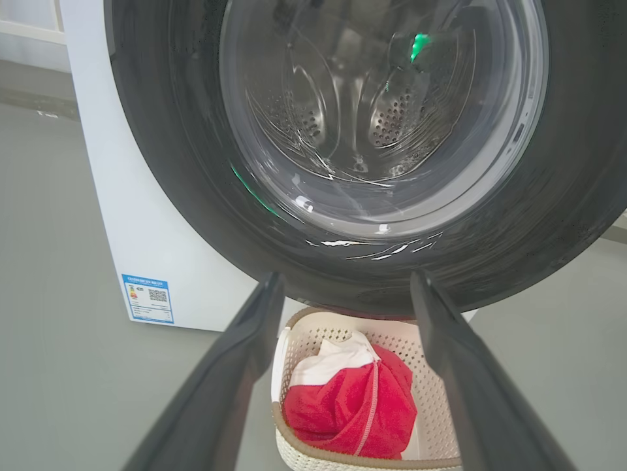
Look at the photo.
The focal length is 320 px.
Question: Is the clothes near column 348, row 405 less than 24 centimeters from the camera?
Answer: No

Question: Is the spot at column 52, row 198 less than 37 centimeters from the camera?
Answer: No

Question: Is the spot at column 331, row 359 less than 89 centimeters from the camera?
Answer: Yes

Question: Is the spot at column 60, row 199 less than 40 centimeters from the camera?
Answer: No

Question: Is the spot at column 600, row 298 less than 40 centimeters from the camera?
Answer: No

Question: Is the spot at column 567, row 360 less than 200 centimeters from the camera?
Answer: Yes

